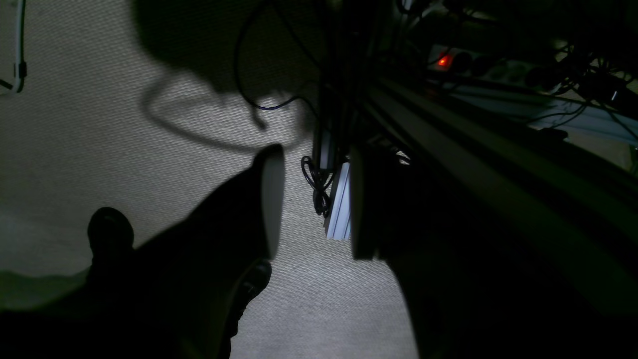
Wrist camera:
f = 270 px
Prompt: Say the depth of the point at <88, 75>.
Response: 56.5cm, roughly.

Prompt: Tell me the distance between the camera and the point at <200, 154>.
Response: Its depth is about 64.4cm.

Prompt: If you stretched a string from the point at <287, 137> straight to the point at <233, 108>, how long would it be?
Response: Just about 13.3cm.

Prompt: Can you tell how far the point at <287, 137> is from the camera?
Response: 62.6cm, roughly.

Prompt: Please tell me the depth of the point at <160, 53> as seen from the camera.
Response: Depth: 54.7cm.

